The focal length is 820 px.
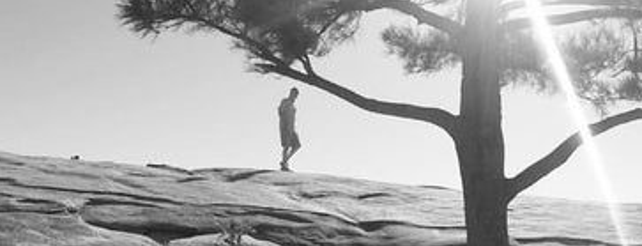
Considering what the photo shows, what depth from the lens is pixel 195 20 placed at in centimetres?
845

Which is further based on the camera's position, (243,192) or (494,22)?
(243,192)

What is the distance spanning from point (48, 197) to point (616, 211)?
8982 millimetres

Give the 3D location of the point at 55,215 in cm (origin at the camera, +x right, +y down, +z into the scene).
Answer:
(-285, 99, 944)

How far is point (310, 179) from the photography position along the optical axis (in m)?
14.3

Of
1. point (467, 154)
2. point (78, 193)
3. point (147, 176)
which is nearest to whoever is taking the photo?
point (467, 154)

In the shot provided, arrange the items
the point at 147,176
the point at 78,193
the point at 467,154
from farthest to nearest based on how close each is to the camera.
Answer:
the point at 147,176 → the point at 78,193 → the point at 467,154

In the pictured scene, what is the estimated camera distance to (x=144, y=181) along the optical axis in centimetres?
1220

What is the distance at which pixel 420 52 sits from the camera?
37.0 ft

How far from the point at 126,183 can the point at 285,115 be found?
4824mm

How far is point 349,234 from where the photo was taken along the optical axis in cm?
1044

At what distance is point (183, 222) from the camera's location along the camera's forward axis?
996cm

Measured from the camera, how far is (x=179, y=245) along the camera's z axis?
906 centimetres

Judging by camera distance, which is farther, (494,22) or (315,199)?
(315,199)

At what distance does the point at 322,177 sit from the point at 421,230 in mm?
4107

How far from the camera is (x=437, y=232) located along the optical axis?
10793 mm

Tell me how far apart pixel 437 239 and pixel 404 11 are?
3.04 meters

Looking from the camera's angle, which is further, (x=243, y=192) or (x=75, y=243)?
(x=243, y=192)

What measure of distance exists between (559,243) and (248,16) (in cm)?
533

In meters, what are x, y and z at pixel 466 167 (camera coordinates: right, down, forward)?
(1.49, 0.46, 8.40)

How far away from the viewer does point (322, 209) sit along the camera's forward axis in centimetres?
1156

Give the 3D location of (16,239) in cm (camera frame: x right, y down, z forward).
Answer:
(-286, 110, 833)

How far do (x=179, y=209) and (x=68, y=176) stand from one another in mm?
2321
